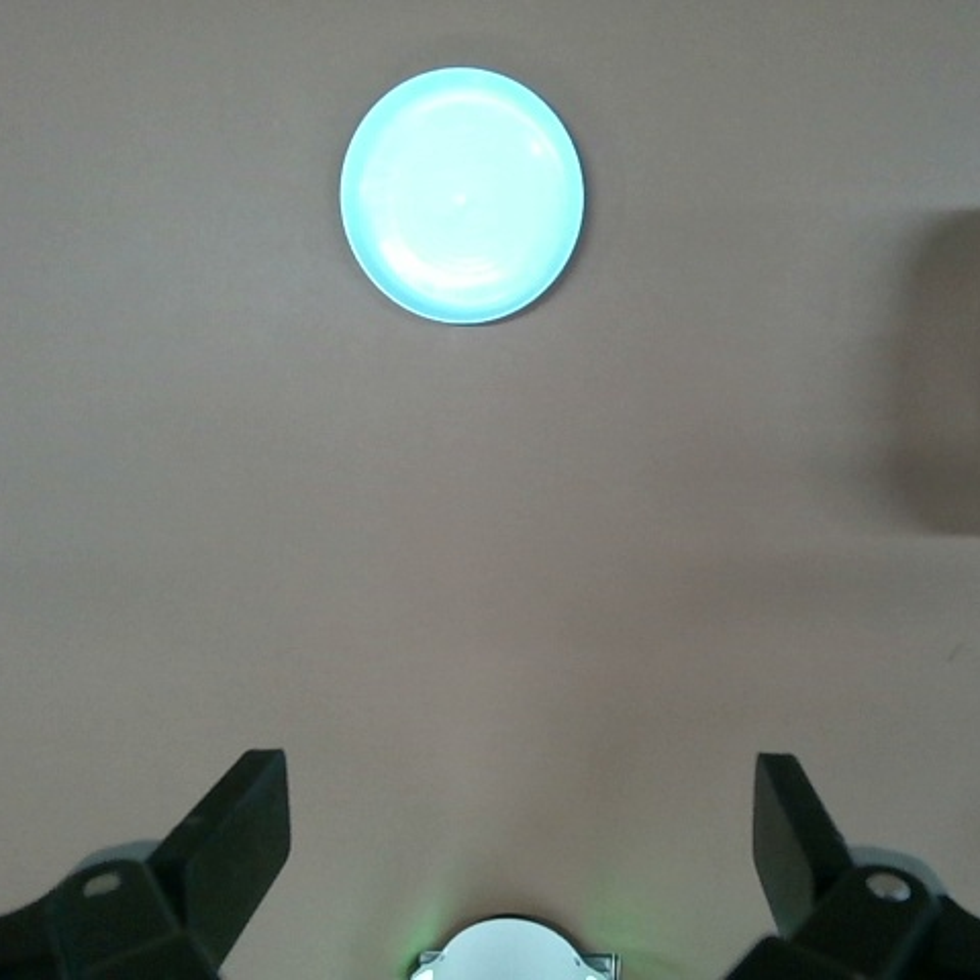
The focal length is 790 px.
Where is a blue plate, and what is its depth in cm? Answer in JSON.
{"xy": [462, 174], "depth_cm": 60.5}
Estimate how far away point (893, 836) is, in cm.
70.8
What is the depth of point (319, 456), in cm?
65.7
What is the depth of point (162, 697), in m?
0.704
